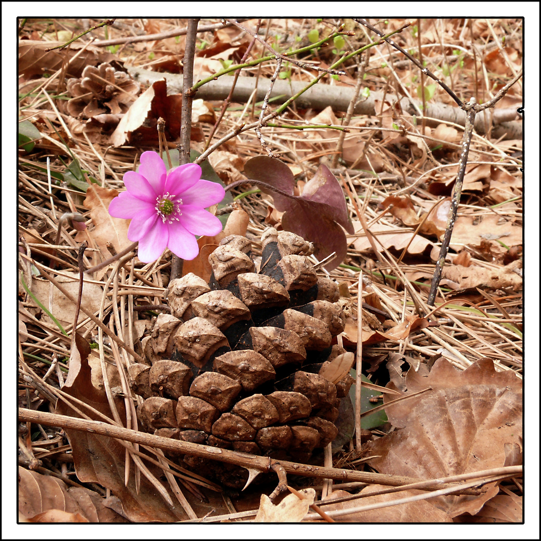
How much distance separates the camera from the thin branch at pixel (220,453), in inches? 6.5 inches
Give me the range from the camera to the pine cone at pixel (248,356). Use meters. 0.167 meters
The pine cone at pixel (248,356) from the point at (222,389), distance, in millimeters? 10 millimeters
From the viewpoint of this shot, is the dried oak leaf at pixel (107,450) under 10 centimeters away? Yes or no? No
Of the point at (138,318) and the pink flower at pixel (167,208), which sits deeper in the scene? The point at (138,318)
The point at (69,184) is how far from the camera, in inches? 10.3 inches
